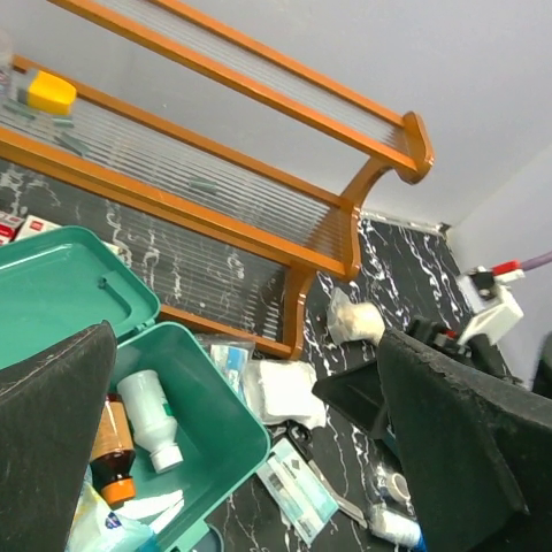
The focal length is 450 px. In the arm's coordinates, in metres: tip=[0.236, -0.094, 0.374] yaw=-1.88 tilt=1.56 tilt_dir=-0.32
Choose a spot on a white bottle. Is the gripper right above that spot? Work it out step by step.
White bottle: at (144, 397)
Where the gripper would land: (74, 529)
Error right in the image ≈ 0.035 m
Error up in the image ≈ 0.117 m
Image right, in the arm's axes = (cos(yaw), sin(yaw)) = (cos(-1.88), sin(-1.88)) = (-0.304, -0.953)
Image up, in the arm's axes = (-sin(yaw), cos(yaw)) = (0.953, -0.304)
Move = error right * image right + error up * image up = 0.035 * (-0.304, -0.953) + 0.117 * (0.953, -0.304) = (0.101, -0.069) m
Target = tip + move = (0.236, -0.094) + (0.101, -0.069) = (0.337, -0.163) m
Distance to move = sqrt(0.101^2 + (-0.069)^2) = 0.122 m
Lined up (within 0.02 m)? 0.122 >= 0.02, so no
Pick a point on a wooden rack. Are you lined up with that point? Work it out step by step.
Wooden rack: at (305, 232)
Where the gripper would land: (74, 529)
Error right in the image ≈ 0.180 m
Error up in the image ≈ 0.321 m
Image right, in the arm's axes = (cos(yaw), sin(yaw)) = (cos(-1.88), sin(-1.88)) = (-0.304, -0.953)
Image up, in the arm's axes = (-sin(yaw), cos(yaw)) = (0.953, -0.304)
Move = error right * image right + error up * image up = 0.180 * (-0.304, -0.953) + 0.321 * (0.953, -0.304) = (0.251, -0.269) m
Target = tip + move = (0.236, -0.094) + (0.251, -0.269) = (0.487, -0.363) m
Distance to move = sqrt(0.251^2 + (-0.269)^2) = 0.368 m
Lined up (within 0.02 m)? 0.368 >= 0.02, so no
